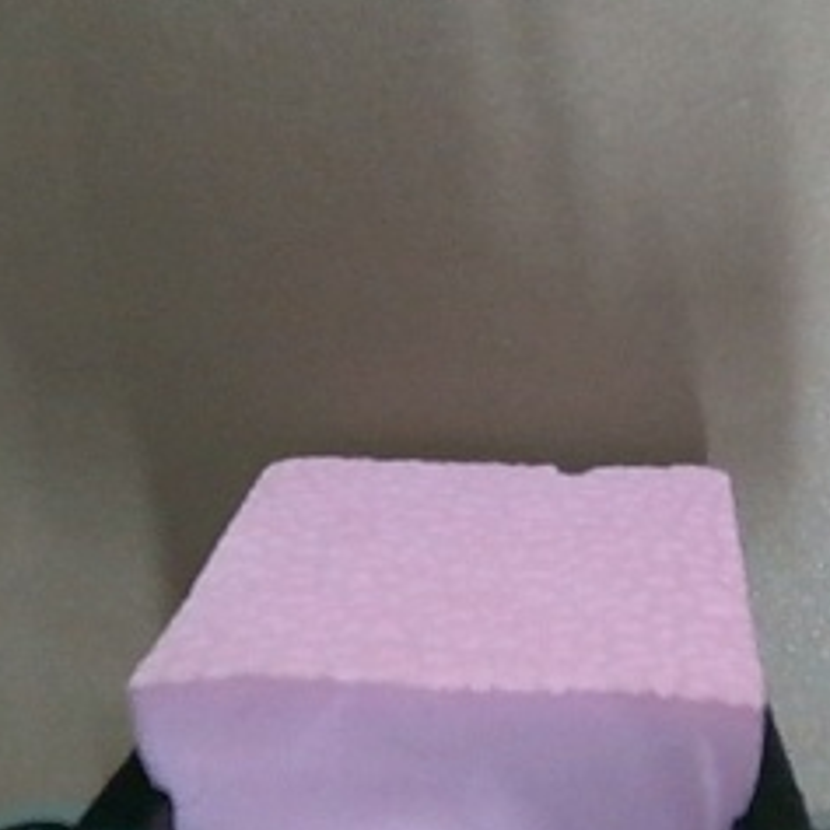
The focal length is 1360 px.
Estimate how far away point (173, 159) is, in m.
0.18
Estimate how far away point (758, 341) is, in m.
0.18
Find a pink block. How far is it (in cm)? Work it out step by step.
Location: (446, 702)
Edge pixels: (155, 777), (754, 777)
Size in pixels = 754 - 155 = 599 px
True size ~ 5.4 cm
Distance = focal length * true size / size in pixels = 1360 * 5.4 / 599 = 12.3 cm
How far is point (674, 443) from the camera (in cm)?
18.3
